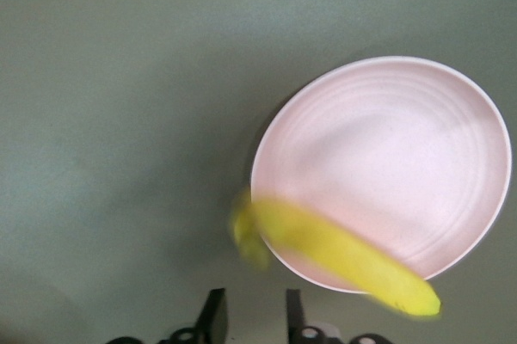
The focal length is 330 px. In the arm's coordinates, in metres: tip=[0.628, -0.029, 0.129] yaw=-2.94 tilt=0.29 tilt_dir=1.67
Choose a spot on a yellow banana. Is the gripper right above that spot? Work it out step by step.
Yellow banana: at (289, 227)
Spot straight below the gripper: (266, 205)
Offset right in the picture ≈ 0.017 m
Offset up in the picture ≈ 0.014 m (measured in the arm's xy plane; from this camera angle, the point appears below the landing spot)
Picture right, in the arm's axes = (cos(yaw), sin(yaw)) = (cos(-2.94), sin(-2.94)) = (-0.980, -0.200)
Picture up, in the arm's axes = (-sin(yaw), cos(yaw)) = (0.200, -0.980)
Move = offset right × picture right + offset up × picture up = 0.017 × (-0.980, -0.200) + 0.014 × (0.200, -0.980) = (-0.014, -0.017) m
Goal = tip + move = (0.628, -0.029) + (-0.014, -0.017) = (0.614, -0.046) m
Length of the move = √((-0.014)² + (-0.017)²) = 0.022 m
Lined up (within 0.02 m)? 0.022 ≥ 0.02, so no
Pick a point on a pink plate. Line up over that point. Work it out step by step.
Pink plate: at (392, 145)
Spot straight below the gripper: (266, 205)
Offset right in the picture ≈ 0.100 m
Offset up in the picture ≈ 0.046 m
Picture right, in the arm's axes = (cos(yaw), sin(yaw)) = (cos(-2.94), sin(-2.94)) = (-0.980, -0.200)
Picture up, in the arm's axes = (-sin(yaw), cos(yaw)) = (0.200, -0.980)
Move = offset right × picture right + offset up × picture up = 0.100 × (-0.980, -0.200) + 0.046 × (0.200, -0.980) = (-0.089, -0.065) m
Goal = tip + move = (0.628, -0.029) + (-0.089, -0.065) = (0.539, -0.094) m
Length of the move = √((-0.089)² + (-0.065)²) = 0.110 m
Lined up already (within 0.02 m)? 0.110 ≥ 0.02, so no
